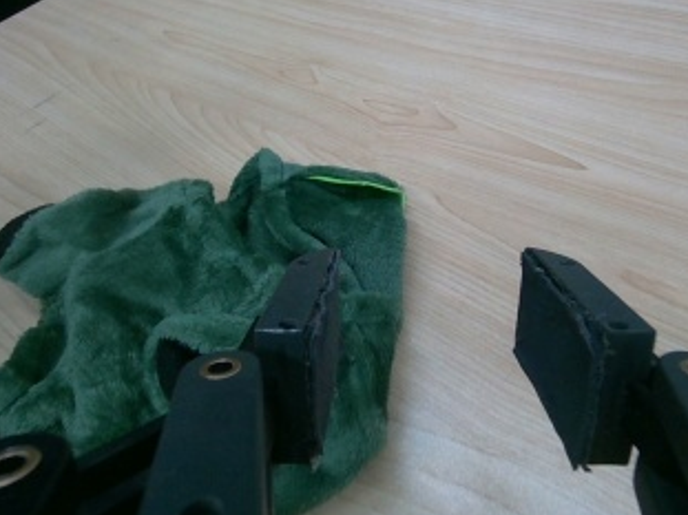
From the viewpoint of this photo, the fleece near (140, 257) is 8.0 in away.
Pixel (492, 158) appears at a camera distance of 9.5 in.
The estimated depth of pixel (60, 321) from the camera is 8.0 in.
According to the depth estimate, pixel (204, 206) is 8.8 in from the camera.
